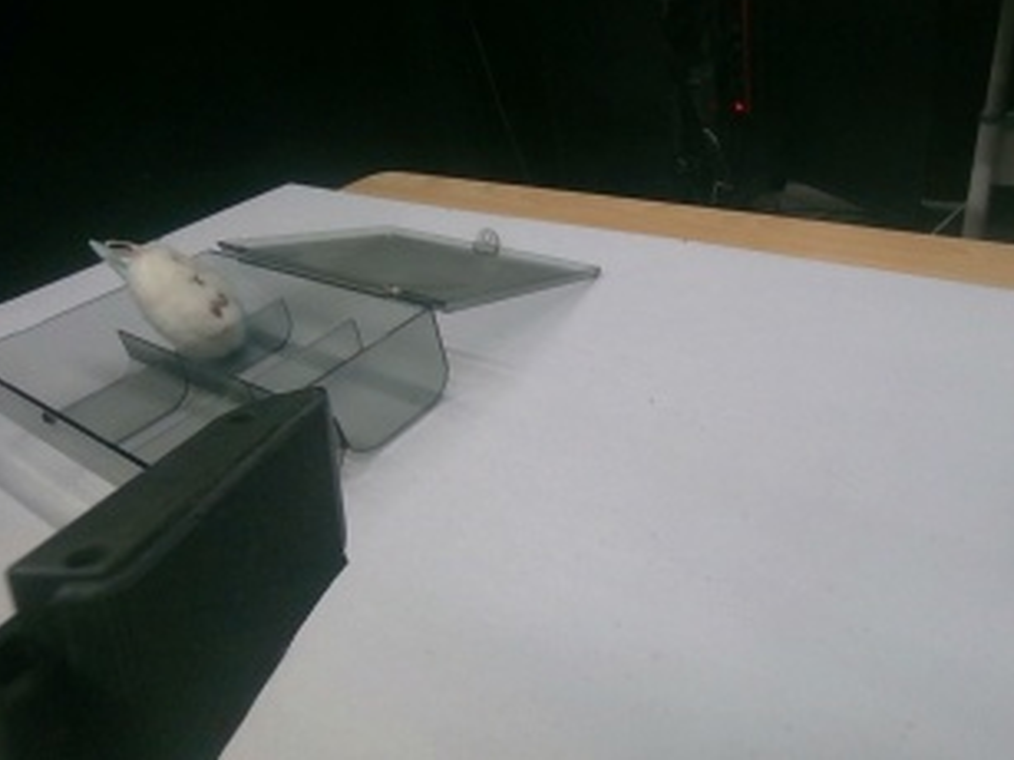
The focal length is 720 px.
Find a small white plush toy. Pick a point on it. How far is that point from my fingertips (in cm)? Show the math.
Where the fingertips would meet: pixel (663, 418), depth ~ 11.2 cm
Small white plush toy: pixel (183, 292), depth ~ 35.1 cm
Forward = object depth - fingertip depth = 35.1 - 11.2 = 23.9 cm
Right of the fingertips ~ -21.7 cm
Down from the fingertips ~ -4.4 cm
Straight-line distance = sqrt(forward**2 + right**2 + down**2) = sqrt(23.9**2 + (-21.7)**2 + (-4.4)**2) = 32.6 cm
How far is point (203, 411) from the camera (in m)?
0.345
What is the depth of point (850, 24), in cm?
182.7
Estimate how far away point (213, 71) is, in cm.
99.7
